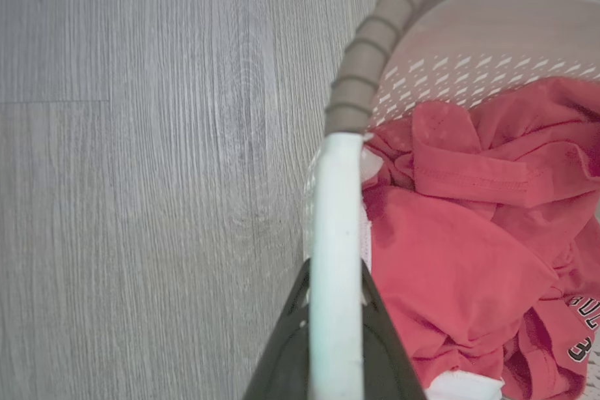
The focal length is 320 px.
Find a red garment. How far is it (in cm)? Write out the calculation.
Pixel: (491, 262)
Edges: (495, 378), (536, 81)
Size in pixels = √((536 - 495)² + (378 - 81)²) = 300 px
True size ≈ 17.7 cm
Distance from the camera = focal length · true size / size in pixels = 320 · 17.7 / 300 = 18.9 cm
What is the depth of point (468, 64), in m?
0.15
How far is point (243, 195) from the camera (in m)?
0.26
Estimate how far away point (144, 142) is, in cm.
24.3
